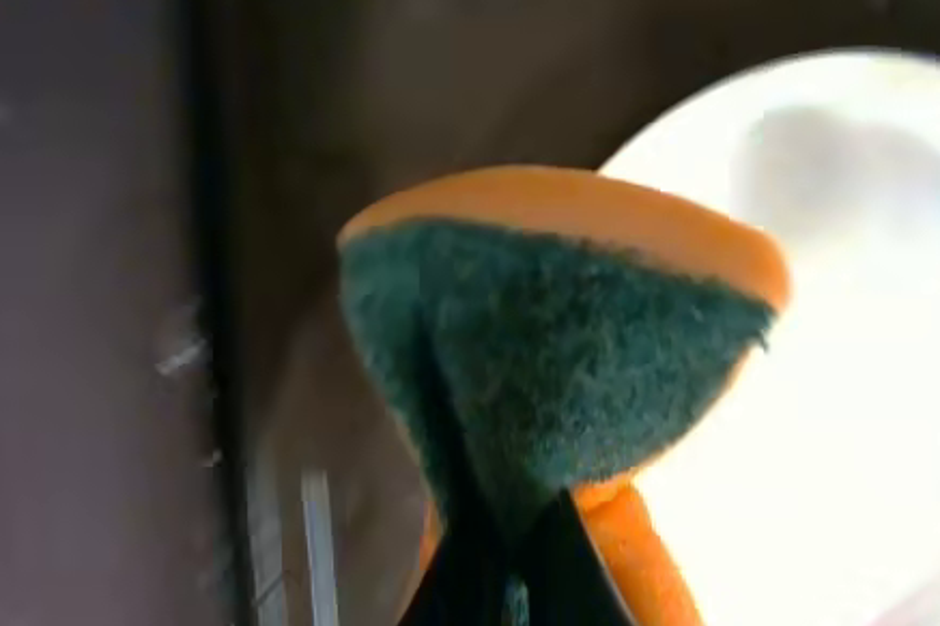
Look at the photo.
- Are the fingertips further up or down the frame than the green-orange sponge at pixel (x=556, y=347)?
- down
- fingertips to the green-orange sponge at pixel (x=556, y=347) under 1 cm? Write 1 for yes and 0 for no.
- 0
